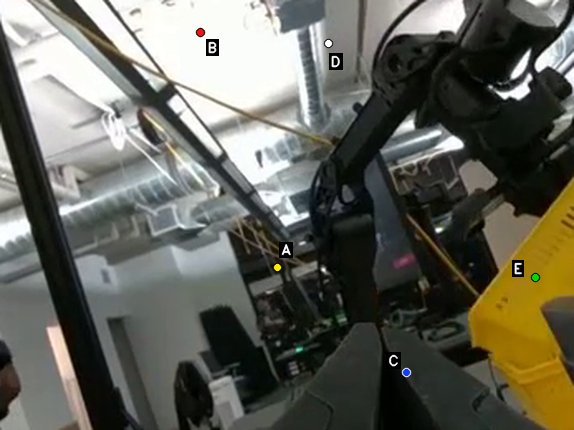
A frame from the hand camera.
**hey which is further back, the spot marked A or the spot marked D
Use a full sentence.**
Looking at the spot marked A and the spot marked D, the one further back is the spot marked A.

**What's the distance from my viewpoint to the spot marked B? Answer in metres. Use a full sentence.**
Along the camera's viewing axis, the spot marked B is 3.10 m out.

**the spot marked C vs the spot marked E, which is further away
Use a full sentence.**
Ranking the spot marked C and the spot marked E by depth, the farther comes out as the spot marked E.

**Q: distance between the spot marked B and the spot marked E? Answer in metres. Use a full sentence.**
In the real scene, the spot marked B and the spot marked E are separated by 2.92 m, point to point.

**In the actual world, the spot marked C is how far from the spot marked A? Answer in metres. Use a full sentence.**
The distance from the spot marked C to the spot marked A is 4.77 m.

